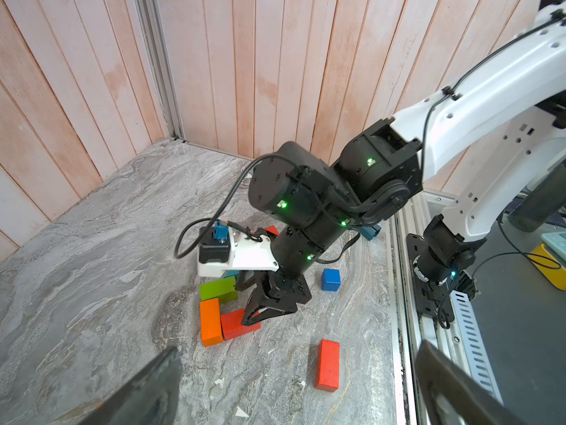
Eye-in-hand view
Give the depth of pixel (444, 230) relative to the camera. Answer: 418 mm.
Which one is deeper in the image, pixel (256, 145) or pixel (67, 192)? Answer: Pixel (256, 145).
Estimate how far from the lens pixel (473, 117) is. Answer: 222 mm.
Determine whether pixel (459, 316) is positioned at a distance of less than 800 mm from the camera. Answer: Yep.
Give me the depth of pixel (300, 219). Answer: 237 mm.
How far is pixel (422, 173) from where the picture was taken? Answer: 233 mm.
